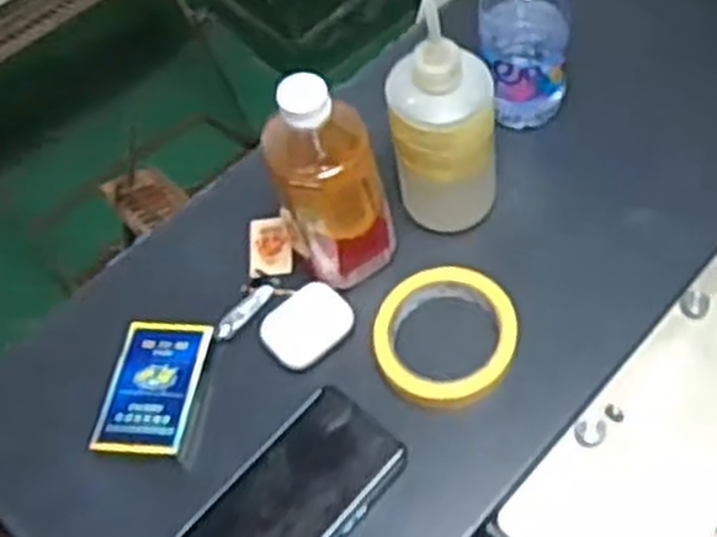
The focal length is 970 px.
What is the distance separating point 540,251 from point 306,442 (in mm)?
228

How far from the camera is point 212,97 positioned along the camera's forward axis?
5.703 feet

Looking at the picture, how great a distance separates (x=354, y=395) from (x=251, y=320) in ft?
0.307

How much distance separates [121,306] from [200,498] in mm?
151

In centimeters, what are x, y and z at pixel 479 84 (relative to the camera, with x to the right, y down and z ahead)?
(8.1, -12.3, 63.6)

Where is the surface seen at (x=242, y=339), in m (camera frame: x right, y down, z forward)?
(-0.077, 0.047, 0.705)

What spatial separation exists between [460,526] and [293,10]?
4.453 ft

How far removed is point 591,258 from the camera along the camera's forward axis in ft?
2.418

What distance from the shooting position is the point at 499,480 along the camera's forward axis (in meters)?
0.660

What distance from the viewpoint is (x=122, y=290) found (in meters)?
0.727

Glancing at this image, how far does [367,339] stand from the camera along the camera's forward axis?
69.5cm

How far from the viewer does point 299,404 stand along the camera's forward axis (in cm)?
67.5

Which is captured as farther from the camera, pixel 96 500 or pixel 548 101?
pixel 548 101

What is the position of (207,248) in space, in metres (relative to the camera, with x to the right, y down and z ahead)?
(-0.107, -0.017, 0.744)

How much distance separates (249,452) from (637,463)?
0.249 m

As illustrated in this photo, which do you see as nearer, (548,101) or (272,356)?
(272,356)

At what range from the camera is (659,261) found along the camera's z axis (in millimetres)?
724

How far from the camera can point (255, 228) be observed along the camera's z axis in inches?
29.57

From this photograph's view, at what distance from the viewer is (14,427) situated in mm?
695

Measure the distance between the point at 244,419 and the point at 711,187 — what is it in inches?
15.39
